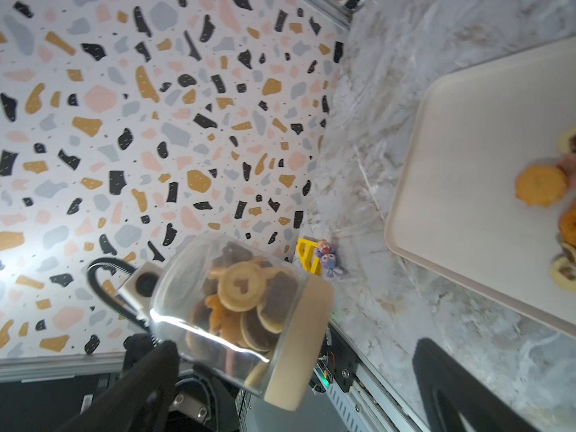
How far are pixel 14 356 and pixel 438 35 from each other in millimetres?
1084

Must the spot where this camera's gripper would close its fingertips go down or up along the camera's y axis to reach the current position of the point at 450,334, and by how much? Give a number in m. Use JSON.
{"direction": "down", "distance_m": 0.094}

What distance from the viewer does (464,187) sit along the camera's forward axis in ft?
1.041

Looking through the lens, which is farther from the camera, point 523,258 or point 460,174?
point 460,174

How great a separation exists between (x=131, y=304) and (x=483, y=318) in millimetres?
377

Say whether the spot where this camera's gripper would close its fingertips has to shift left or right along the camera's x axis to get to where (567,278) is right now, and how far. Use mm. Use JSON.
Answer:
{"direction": "right", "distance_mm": 260}

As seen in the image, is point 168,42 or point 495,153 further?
point 168,42

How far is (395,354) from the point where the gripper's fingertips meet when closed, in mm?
356

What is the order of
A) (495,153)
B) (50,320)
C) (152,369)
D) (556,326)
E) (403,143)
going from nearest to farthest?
1. (152,369)
2. (556,326)
3. (495,153)
4. (403,143)
5. (50,320)

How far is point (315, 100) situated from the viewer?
740mm

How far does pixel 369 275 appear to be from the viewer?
0.447 m

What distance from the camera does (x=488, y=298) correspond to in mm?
276

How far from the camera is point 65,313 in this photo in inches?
24.24

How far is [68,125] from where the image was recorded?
1.819 ft

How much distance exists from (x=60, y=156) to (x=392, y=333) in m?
0.762

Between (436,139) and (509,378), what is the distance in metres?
0.295

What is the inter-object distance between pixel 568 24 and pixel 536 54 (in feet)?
0.104

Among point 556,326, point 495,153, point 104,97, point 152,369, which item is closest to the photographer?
point 152,369

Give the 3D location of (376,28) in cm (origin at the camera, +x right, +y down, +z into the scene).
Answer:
(20.7, -40.9, 55.4)

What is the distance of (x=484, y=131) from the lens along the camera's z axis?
1.002ft

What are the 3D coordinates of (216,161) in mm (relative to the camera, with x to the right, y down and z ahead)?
(-196, -141, 678)

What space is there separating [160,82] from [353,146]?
0.485 metres

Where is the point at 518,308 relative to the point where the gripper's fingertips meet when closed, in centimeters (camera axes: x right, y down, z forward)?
(24.3, 4.3, 15.4)

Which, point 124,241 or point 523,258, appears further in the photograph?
point 124,241

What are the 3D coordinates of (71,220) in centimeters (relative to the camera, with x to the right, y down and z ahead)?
(-50.7, 0.9, 59.0)

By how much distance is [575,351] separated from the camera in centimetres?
21.1

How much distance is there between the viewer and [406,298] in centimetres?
37.1
